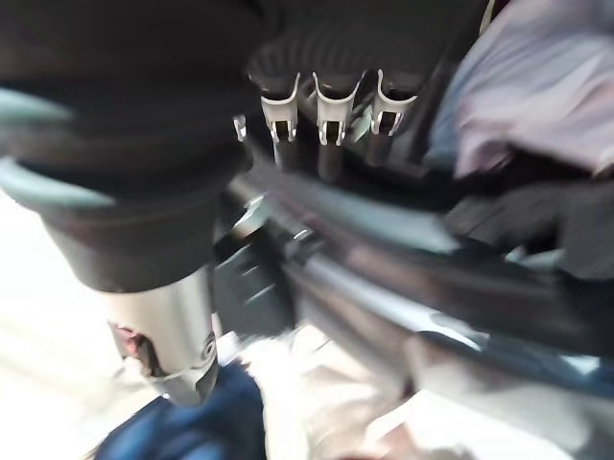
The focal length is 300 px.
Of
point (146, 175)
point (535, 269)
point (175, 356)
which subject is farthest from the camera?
point (535, 269)

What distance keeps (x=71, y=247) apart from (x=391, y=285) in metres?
0.183

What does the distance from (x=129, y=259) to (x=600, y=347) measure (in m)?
0.221

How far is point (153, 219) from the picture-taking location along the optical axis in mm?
71

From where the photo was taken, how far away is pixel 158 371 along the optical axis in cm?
11.3

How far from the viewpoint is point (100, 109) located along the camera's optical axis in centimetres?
4.9

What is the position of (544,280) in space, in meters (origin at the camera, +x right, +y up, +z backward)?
(0.139, -0.020, -0.167)

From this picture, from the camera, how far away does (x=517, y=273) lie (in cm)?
17.2

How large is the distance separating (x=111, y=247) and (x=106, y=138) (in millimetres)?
33

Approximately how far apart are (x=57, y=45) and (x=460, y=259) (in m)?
0.204

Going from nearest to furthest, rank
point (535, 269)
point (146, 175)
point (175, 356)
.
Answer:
point (146, 175), point (175, 356), point (535, 269)

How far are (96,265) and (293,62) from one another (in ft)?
0.234

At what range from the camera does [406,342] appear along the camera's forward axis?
8.05 inches

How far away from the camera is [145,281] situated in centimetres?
8.9

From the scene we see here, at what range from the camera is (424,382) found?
0.207 m

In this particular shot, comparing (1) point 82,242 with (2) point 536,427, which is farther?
(2) point 536,427

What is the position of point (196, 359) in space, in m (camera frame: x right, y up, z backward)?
(-0.038, -0.045, -0.119)

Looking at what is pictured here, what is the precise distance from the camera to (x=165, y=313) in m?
0.099

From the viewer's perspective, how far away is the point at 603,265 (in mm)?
157

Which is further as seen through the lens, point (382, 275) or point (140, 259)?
point (382, 275)

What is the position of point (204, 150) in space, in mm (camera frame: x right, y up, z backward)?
(-20, 21, -68)

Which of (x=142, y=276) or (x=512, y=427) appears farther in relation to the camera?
(x=512, y=427)

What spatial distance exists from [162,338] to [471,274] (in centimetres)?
17.2
